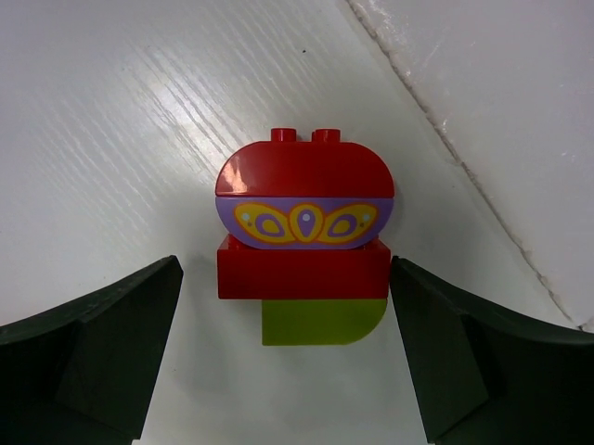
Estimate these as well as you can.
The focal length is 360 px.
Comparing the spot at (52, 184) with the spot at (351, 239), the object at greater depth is the spot at (52, 184).
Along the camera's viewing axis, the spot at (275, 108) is 6 in out.
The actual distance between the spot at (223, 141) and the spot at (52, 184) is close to 3 in.
